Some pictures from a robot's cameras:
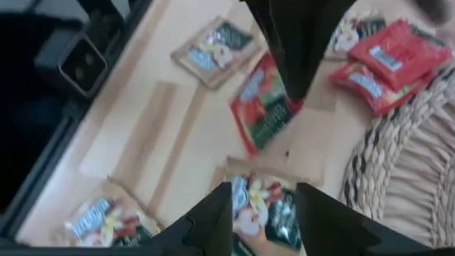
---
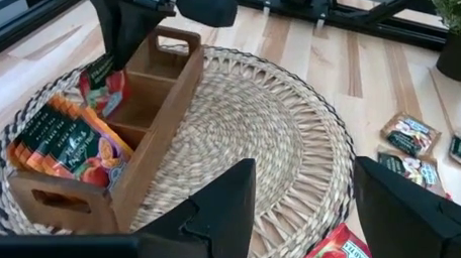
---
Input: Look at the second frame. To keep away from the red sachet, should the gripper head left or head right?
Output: right
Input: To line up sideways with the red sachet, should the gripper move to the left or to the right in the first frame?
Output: right
